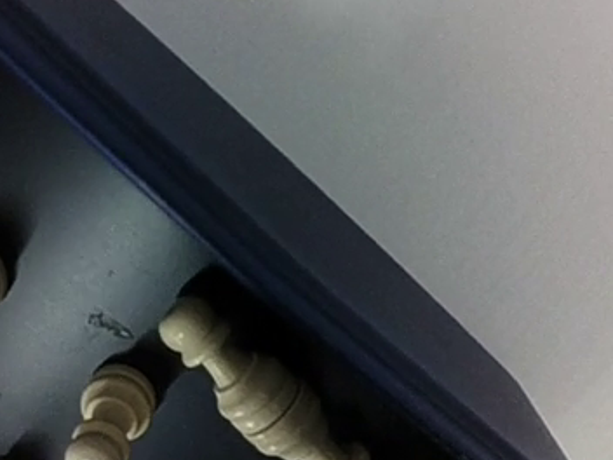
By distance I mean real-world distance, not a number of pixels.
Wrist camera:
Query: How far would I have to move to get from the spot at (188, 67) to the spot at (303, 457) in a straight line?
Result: 79mm
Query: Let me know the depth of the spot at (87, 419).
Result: I'd say 111mm.
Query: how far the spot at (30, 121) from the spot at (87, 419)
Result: About 60mm, straight-line.
